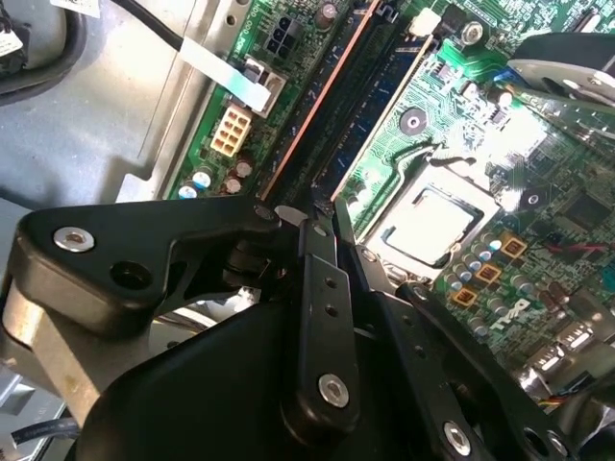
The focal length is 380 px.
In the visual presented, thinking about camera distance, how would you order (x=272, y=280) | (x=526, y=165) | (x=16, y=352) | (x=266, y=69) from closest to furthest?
(x=16, y=352) < (x=272, y=280) < (x=266, y=69) < (x=526, y=165)

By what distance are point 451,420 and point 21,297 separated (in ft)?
0.262

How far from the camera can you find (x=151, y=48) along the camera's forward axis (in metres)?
0.162

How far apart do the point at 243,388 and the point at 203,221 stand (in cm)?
4.5

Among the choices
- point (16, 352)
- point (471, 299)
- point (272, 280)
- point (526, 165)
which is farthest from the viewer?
point (471, 299)

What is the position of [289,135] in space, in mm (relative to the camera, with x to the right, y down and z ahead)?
(-7, -38, 152)

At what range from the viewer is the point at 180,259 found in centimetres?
8.8

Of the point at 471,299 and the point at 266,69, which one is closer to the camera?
the point at 266,69

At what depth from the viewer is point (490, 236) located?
19.1 centimetres

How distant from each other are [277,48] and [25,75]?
10.5cm

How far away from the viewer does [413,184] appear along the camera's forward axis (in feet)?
0.575

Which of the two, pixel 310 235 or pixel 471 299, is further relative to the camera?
pixel 471 299

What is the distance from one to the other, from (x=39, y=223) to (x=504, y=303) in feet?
0.733

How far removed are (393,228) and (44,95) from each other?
172mm

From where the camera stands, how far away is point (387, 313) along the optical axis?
9.3 cm

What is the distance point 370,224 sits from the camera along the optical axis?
186 millimetres

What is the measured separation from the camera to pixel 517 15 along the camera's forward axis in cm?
14.4

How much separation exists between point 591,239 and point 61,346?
0.767 feet

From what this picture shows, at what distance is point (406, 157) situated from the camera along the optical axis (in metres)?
0.170

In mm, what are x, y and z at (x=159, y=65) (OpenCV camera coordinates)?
(-64, -72, 165)

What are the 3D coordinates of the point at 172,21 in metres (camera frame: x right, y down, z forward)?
(-0.056, -0.087, 0.157)

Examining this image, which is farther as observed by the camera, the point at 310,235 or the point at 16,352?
the point at 310,235

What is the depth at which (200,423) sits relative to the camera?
0.056m
